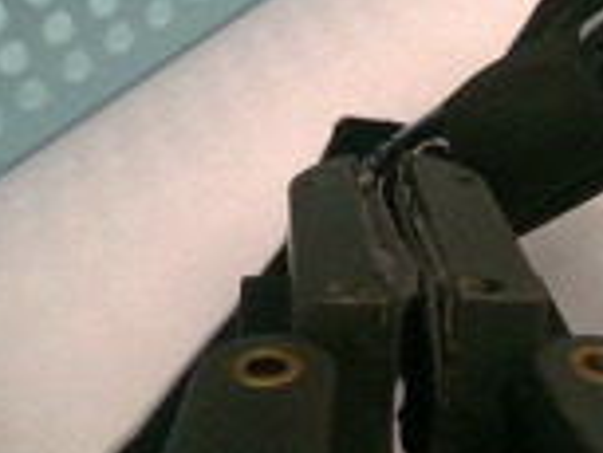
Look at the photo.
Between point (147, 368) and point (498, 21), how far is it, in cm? Around 14.9 centimetres.
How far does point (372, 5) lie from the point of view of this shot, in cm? Around 27.6 centimetres.
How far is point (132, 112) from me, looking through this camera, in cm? Around 26.6 centimetres.
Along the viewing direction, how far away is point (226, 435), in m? Around 0.065 metres.
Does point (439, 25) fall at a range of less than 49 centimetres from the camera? Yep.
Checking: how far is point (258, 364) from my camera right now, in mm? Around 75 millimetres.
